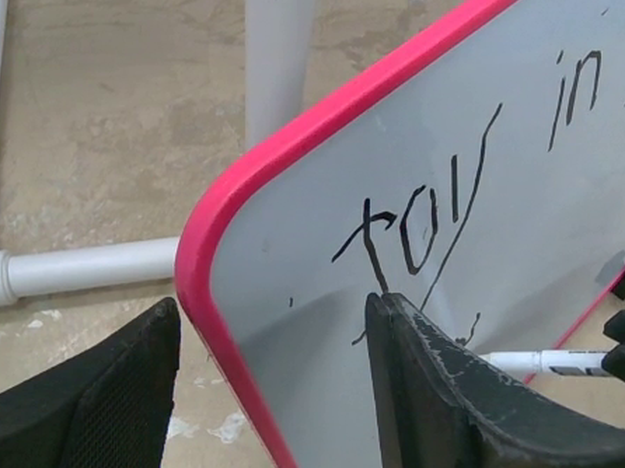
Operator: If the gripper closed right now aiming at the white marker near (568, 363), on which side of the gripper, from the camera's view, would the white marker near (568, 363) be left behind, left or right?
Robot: right
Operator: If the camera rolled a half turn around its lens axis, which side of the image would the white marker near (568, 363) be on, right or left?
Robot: left
